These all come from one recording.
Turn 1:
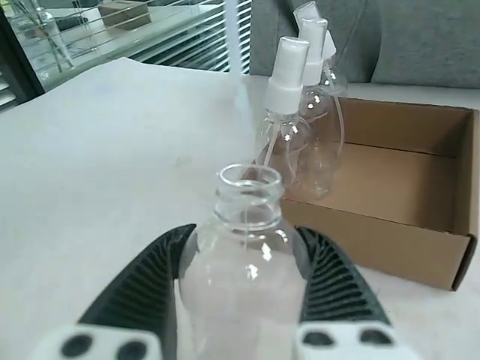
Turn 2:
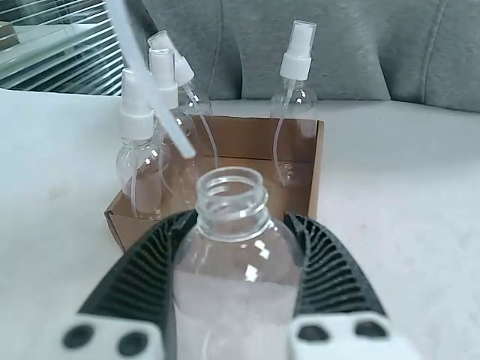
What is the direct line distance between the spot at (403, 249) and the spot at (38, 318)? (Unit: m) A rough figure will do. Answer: 0.28 m
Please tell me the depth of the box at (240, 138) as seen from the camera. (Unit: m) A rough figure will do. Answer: 0.35 m
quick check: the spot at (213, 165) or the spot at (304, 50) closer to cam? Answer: the spot at (304, 50)
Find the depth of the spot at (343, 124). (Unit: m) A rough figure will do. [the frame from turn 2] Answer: 0.43 m
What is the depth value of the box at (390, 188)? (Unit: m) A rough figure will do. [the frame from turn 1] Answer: 0.29 m
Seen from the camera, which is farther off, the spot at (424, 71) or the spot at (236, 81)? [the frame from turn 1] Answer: the spot at (236, 81)
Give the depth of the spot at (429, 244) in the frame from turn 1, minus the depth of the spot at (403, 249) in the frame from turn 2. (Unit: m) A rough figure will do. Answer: -0.07 m
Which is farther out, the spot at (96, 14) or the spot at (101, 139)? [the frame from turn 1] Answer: the spot at (96, 14)
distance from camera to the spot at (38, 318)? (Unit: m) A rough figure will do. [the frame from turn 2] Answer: 0.25 m
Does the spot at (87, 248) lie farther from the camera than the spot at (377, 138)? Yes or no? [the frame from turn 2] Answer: no
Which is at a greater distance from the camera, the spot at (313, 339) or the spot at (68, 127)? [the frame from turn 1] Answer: the spot at (68, 127)
